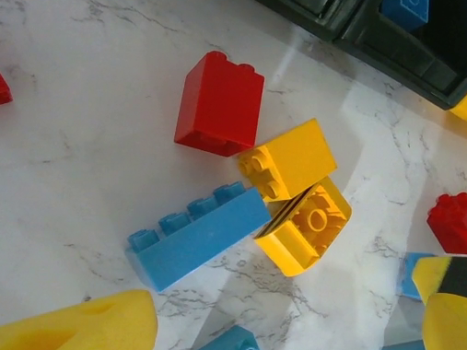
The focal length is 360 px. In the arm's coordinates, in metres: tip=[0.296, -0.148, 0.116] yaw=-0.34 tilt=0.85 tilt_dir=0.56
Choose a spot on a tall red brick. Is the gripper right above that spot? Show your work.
Tall red brick: pixel (218, 103)
Spot straight below the gripper: (191, 280)
Offset right in the picture ≈ 0.009 m
Offset up in the picture ≈ 0.082 m
Picture right, in the arm's axes = (cos(yaw), sin(yaw)) = (cos(-0.34), sin(-0.34)) = (0.943, -0.333)
Picture up, in the arm's axes = (-sin(yaw), cos(yaw)) = (0.333, 0.943)
Move = offset right × picture right + offset up × picture up = 0.009 × (0.943, -0.333) + 0.082 × (0.333, 0.943) = (0.036, 0.074) m
Goal = tip + move = (0.296, -0.148) + (0.036, 0.074) = (0.332, -0.074) m
Distance to move = √(0.036² + 0.074²) = 0.082 m
Lined up (within 0.02 m)? 0.082 ≥ 0.02, so no
